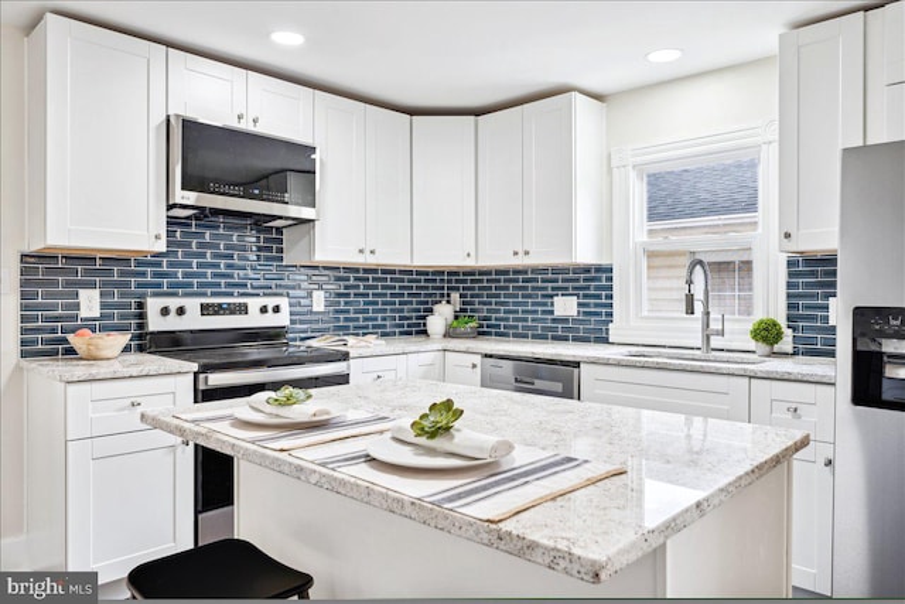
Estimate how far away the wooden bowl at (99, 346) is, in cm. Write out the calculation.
Opposite edges: (67, 338), (128, 342)
Real size ≈ 25.8 cm
Size in the image = √((128 - 67)² + (342 - 338)²) = 61 px
Focal length ≈ 650 px
Distance = focal length × real size / size in the image = 650 × 25.8 / 61 = 274.9 cm
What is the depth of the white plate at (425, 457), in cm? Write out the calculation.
Opposite edges: (371, 439), (489, 463)
Real size ≈ 21.9 cm
Size in the image = √((489 - 371)² + (463 - 439)²) = 120 px
Distance = focal length × real size / size in the image = 650 × 21.9 / 120 = 118.6 cm
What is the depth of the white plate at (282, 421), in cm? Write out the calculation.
Opposite edges: (232, 413), (335, 418)
Real size ≈ 24.1 cm
Size in the image = √((335 - 232)² + (418 - 413)²) = 103 px
Distance = focal length × real size / size in the image = 650 × 24.1 / 103 = 152.1 cm
